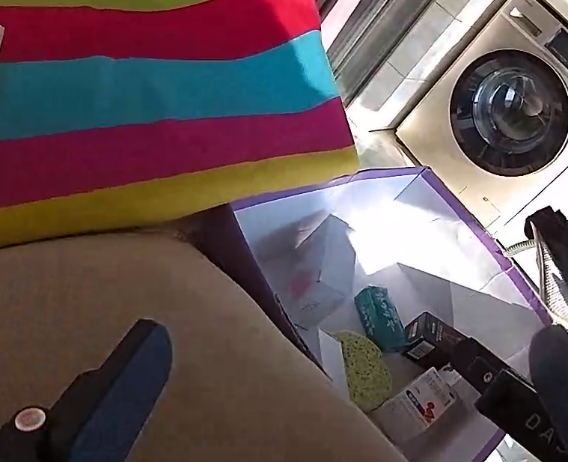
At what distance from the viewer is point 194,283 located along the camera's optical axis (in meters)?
0.203

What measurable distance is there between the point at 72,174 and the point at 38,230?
0.115 feet

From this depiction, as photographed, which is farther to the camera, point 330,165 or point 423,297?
point 423,297

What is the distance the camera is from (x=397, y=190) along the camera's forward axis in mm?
507

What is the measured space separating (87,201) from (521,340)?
0.458m

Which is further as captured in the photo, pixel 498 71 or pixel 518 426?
pixel 498 71

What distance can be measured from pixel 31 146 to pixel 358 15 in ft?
4.685

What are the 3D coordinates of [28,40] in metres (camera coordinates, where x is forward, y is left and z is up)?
(0.241, 0.166, 0.113)

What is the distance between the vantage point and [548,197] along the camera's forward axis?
1.541m

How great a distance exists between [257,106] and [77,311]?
0.216 metres

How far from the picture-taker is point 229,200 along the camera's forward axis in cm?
27.5

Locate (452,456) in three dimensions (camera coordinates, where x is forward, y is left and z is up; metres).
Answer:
(0.326, -0.130, -0.187)

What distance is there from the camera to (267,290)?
0.897 ft

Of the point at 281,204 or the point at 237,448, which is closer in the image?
the point at 237,448

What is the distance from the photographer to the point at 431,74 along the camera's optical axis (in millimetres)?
1659

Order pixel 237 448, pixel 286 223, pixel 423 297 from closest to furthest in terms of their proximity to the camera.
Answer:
pixel 237 448 < pixel 286 223 < pixel 423 297

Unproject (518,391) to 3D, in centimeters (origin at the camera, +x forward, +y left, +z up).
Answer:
(15.2, -8.7, -6.4)

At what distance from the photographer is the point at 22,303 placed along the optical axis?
149 mm

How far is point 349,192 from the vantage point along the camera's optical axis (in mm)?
427

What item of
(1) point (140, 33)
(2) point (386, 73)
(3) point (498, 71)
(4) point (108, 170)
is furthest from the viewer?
(2) point (386, 73)

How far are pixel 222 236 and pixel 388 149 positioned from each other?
1620 mm

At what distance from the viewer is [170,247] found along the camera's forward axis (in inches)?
8.78

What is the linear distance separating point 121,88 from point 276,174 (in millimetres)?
113
